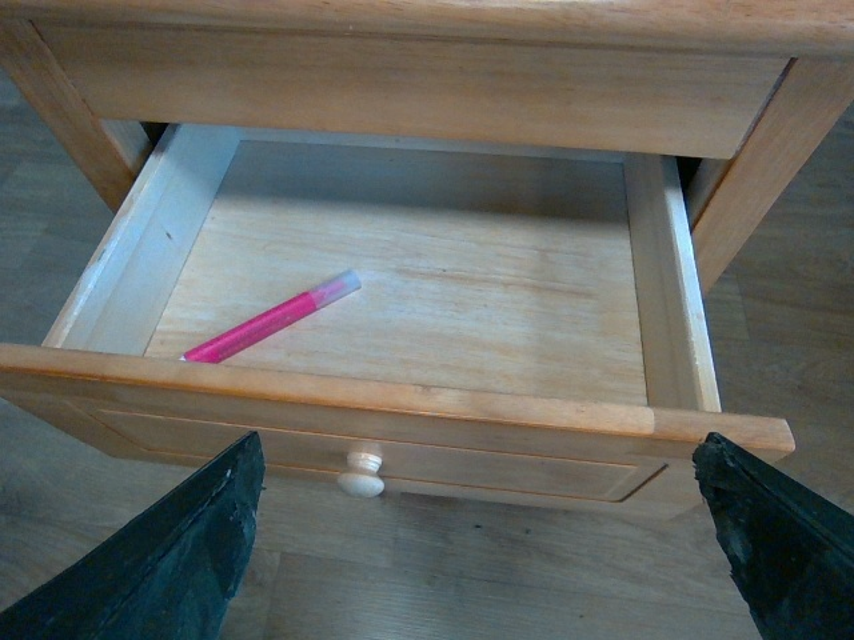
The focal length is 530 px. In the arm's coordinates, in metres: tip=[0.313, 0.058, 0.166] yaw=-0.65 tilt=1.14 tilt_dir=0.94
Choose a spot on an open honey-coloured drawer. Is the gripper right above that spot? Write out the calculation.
Open honey-coloured drawer: pixel (400, 400)
Where the gripper would land: (458, 607)
Error right in the image ≈ -0.023 m
Error up in the image ≈ 0.060 m
Image right, in the arm's axes = (cos(yaw), sin(yaw)) = (cos(-0.65), sin(-0.65)) = (0.796, -0.605)
Image up, in the arm's axes = (-sin(yaw), cos(yaw)) = (0.605, 0.796)
Move = error right * image right + error up * image up = -0.023 * (0.796, -0.605) + 0.060 * (0.605, 0.796) = (0.018, 0.062) m
Target = tip + move = (0.313, 0.058) + (0.018, 0.062) = (0.331, 0.120) m
Length of the move = sqrt(0.018^2 + 0.062^2) = 0.065 m
Lined up (within 0.02 m)? 0.065 >= 0.02, so no
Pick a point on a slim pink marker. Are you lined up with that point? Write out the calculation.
Slim pink marker: pixel (274, 316)
Where the gripper would land: (458, 607)
Error right in the image ≈ -0.119 m
Error up in the image ≈ 0.170 m
Image right, in the arm's axes = (cos(yaw), sin(yaw)) = (cos(-0.65), sin(-0.65)) = (0.796, -0.605)
Image up, in the arm's axes = (-sin(yaw), cos(yaw)) = (0.605, 0.796)
Move = error right * image right + error up * image up = -0.119 * (0.796, -0.605) + 0.170 * (0.605, 0.796) = (0.008, 0.207) m
Target = tip + move = (0.313, 0.058) + (0.008, 0.207) = (0.321, 0.265) m
Length of the move = sqrt(0.008^2 + 0.207^2) = 0.207 m
Lined up (within 0.02 m)? 0.207 >= 0.02, so no
